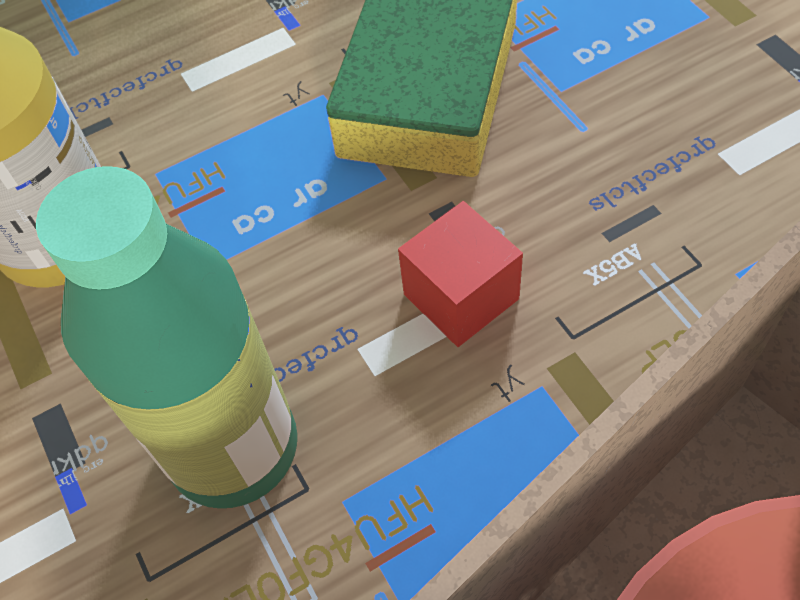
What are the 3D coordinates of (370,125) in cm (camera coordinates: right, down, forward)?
(-1.3, -7.8, 41.0)

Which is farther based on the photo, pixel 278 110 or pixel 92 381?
pixel 278 110

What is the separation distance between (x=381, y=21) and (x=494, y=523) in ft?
0.934

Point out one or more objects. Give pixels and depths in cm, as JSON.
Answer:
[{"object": "cube", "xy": [461, 273], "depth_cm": 35.7}]

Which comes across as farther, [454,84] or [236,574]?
[454,84]

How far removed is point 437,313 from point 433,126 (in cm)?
8.5

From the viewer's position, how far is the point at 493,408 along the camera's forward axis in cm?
36.5

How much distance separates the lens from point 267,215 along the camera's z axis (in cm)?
42.2

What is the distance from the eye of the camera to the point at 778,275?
0.832ft

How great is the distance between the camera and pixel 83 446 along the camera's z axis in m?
0.368

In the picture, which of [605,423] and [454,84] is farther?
[454,84]

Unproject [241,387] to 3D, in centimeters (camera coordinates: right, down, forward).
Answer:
(-5.0, 2.8, 28.9)

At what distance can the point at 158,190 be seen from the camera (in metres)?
0.434

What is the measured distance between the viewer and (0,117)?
33.2cm

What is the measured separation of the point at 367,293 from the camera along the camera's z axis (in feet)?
1.301

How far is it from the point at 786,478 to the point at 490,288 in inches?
5.11

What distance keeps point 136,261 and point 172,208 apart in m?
0.201

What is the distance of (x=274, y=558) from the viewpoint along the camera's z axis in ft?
1.114
